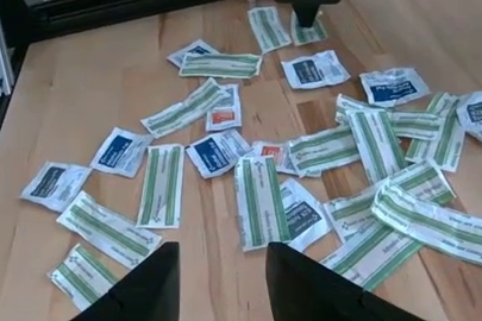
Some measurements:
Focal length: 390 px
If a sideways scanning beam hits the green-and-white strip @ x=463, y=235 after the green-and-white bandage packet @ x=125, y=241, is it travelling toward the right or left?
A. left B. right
B
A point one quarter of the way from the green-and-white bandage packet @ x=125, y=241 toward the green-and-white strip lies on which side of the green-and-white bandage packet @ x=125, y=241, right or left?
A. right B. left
A
